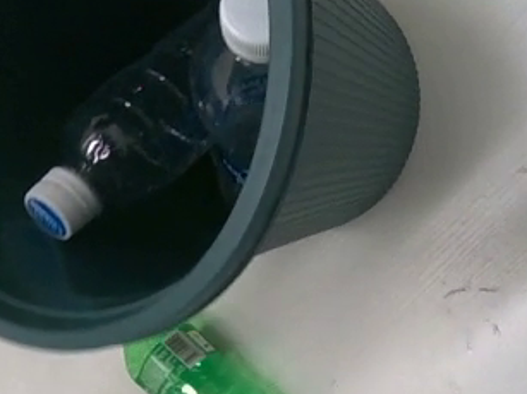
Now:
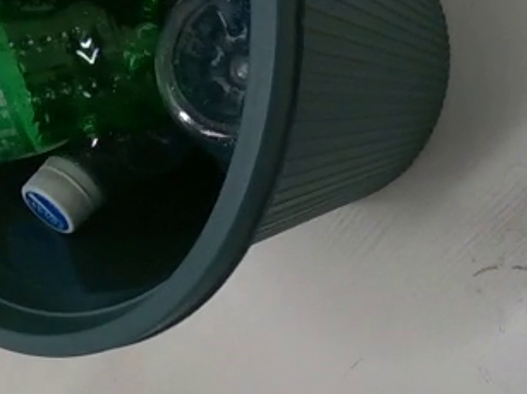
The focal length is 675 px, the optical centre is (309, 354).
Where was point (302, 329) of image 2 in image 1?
[283, 350]
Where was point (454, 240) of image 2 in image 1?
[425, 265]
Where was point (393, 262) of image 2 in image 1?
[369, 286]
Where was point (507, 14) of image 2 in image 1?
[471, 64]
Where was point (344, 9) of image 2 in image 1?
[338, 52]
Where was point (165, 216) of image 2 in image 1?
[162, 237]
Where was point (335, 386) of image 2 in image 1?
out of view
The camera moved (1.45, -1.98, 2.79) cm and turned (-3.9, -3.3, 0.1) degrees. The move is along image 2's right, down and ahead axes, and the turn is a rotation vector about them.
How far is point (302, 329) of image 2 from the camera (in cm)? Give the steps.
In image 1: (283, 350)
Lens distortion: small
With the camera's turn undone = (283, 350) rotated by (3.9, 3.3, -0.1) degrees = (322, 304)
Parallax in y = 304 - 329 = -25 px
Pixels from centre = 304 - 354 = -50 px
Depth = (focal length * move down - pixels from centre * move ahead) / parallax = (675 * (-1.98) - (-50) * 2.79) / (-25) = (-1336.5 - (-139.5)) / (-25) = -1197 / (-25) = 47.9 cm
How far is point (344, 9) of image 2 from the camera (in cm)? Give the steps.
In image 1: (338, 52)
Lens distortion: small
With the camera's turn undone = (338, 52) rotated by (3.9, 3.3, -0.1) degrees = (378, -6)
Parallax in x = 378 - 344 = 34 px
Pixels from centre = 378 - 309 = 69 px
Depth = (focal length * move right - pixels from centre * move ahead) / parallax = (675 * 1.45 - 69 * 2.79) / 34 = (978.75 - 192.51) / 34 = 786.24 / 34 = 23.1 cm
